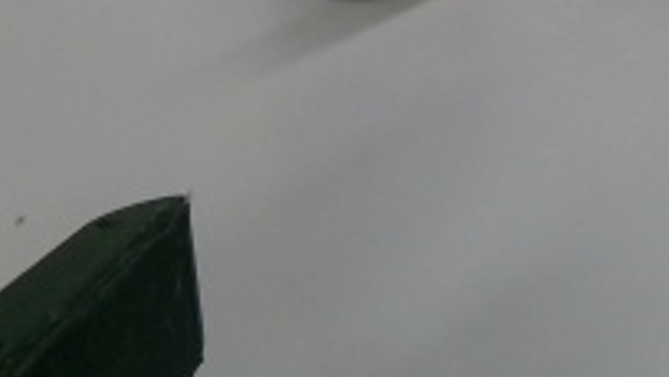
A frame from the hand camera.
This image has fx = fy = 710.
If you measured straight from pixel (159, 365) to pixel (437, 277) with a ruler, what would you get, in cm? 12.4 cm.
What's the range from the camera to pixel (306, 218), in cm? 21.8 cm.
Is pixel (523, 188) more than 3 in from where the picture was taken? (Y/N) Y.
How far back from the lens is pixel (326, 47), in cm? 26.5 cm.
